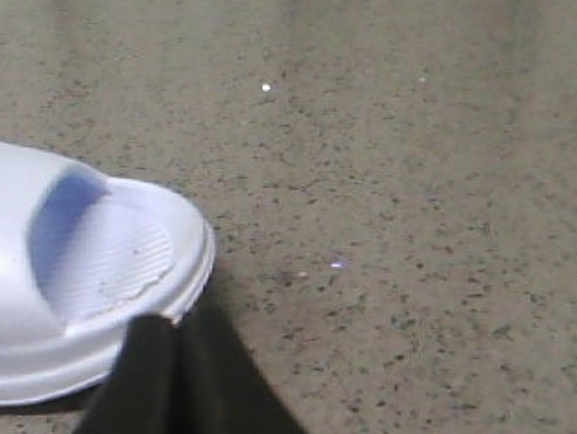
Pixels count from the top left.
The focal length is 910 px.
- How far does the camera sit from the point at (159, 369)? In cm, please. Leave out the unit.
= 9.7
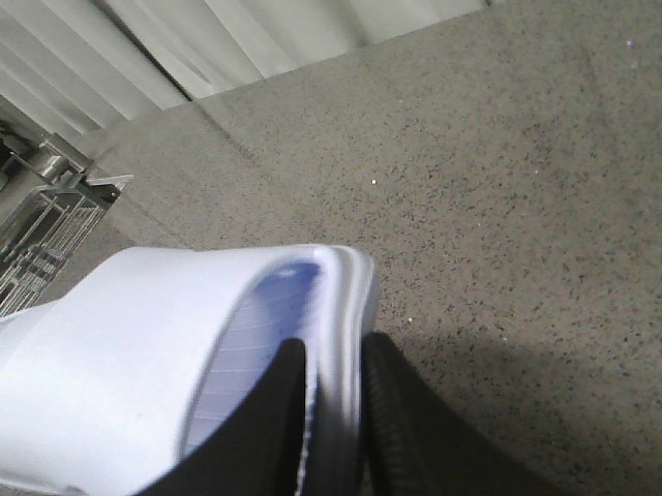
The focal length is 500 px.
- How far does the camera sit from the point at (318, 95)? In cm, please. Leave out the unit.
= 62.3
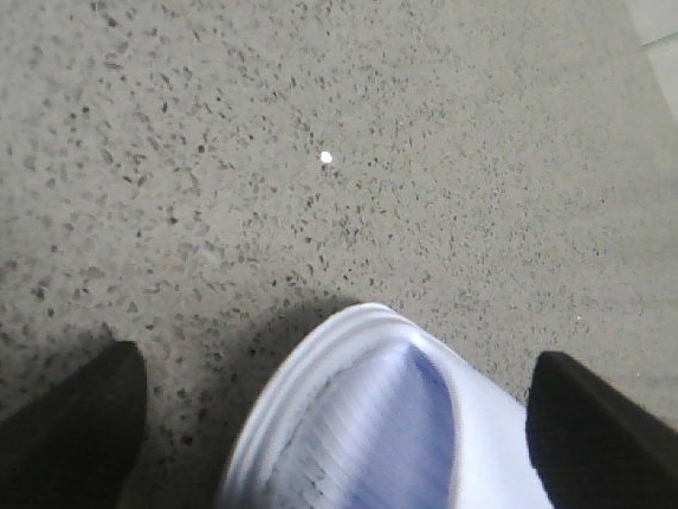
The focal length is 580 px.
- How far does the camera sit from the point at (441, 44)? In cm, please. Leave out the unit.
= 24.9
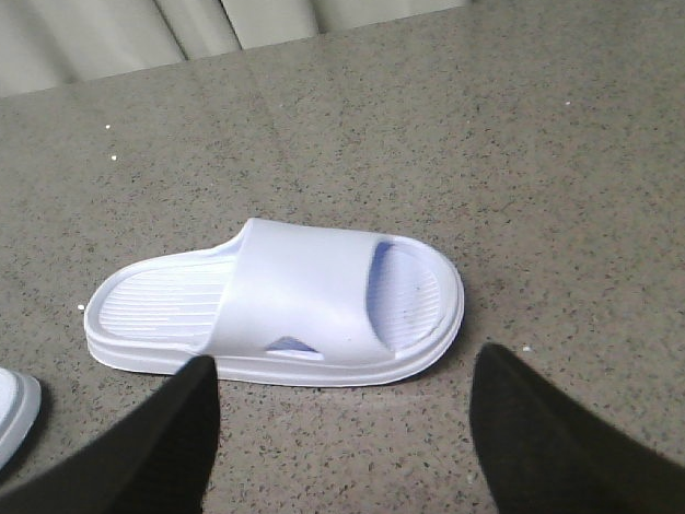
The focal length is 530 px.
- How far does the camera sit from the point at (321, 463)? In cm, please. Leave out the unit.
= 26.9
